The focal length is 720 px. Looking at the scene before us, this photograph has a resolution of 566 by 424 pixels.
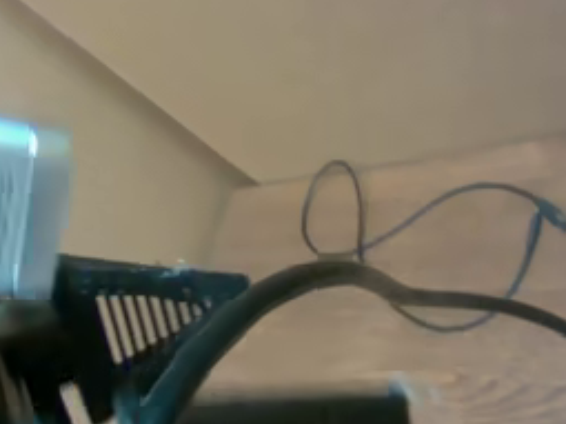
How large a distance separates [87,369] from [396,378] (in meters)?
0.56

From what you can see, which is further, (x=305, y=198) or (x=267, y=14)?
(x=305, y=198)

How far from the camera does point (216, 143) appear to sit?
101.8 cm

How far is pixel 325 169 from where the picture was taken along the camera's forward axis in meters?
0.99

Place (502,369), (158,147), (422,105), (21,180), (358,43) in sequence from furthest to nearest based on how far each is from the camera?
1. (158,147)
2. (422,105)
3. (358,43)
4. (502,369)
5. (21,180)

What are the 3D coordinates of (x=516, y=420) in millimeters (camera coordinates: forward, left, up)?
(657, -196, -180)

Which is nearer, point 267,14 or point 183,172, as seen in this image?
point 267,14

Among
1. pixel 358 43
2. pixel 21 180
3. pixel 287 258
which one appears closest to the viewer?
pixel 21 180

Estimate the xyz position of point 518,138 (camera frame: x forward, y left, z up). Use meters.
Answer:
(0.794, -0.229, 0.072)

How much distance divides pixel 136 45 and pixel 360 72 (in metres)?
0.28

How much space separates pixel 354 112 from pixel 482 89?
0.15 m

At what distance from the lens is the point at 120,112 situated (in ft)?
3.51

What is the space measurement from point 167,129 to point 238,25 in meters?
0.38

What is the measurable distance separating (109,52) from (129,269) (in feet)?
2.35

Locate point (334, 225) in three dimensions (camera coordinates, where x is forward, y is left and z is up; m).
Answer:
(0.958, -0.061, -0.018)

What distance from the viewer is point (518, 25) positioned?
659 millimetres

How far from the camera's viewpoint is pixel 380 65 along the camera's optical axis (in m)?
0.76

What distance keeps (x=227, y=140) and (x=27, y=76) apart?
0.29m

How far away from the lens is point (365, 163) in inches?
36.83

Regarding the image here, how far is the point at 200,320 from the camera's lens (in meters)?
0.27

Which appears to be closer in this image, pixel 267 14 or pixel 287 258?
pixel 267 14

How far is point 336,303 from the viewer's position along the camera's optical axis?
0.88 meters

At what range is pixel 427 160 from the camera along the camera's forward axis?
88.7cm
